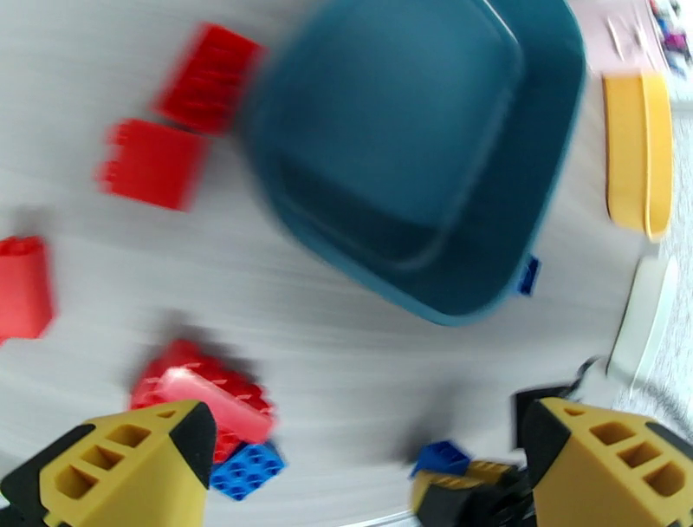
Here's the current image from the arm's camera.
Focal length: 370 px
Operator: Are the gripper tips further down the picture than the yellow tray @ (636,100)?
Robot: Yes.
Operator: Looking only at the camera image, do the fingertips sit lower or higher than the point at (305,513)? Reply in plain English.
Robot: In the camera image, the fingertips appear higher than the point at (305,513).
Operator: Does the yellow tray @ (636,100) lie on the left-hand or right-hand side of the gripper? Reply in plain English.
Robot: With respect to the fingers, the yellow tray @ (636,100) is located on the right.
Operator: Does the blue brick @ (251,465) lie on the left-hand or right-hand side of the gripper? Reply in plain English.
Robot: With respect to the fingers, the blue brick @ (251,465) is located on the left.
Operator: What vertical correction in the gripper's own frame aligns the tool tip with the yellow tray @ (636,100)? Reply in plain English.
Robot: For the arm to point straight at the yellow tray @ (636,100), its up/down shift in the gripper frame is 11.2 centimeters up.
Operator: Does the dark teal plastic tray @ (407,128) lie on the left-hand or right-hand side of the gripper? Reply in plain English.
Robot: With respect to the fingers, the dark teal plastic tray @ (407,128) is located on the right.
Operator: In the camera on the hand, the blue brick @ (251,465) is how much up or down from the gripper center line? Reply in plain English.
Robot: In the gripper frame, the vertical correction needed to align with the blue brick @ (251,465) is 10.8 centimeters down.
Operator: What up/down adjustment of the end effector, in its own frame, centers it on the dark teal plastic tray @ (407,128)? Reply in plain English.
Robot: The gripper's vertical error to the dark teal plastic tray @ (407,128), expressed in its own frame, is 5.6 centimeters up.
